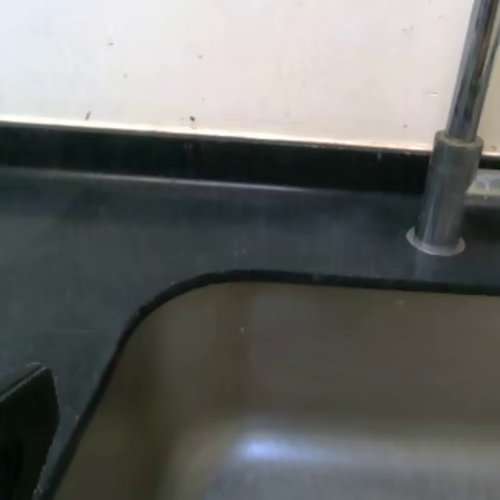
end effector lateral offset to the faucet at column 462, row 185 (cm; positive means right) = +12.0
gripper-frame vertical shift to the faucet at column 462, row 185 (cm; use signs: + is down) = +8.1
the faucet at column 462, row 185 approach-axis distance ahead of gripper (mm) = 292
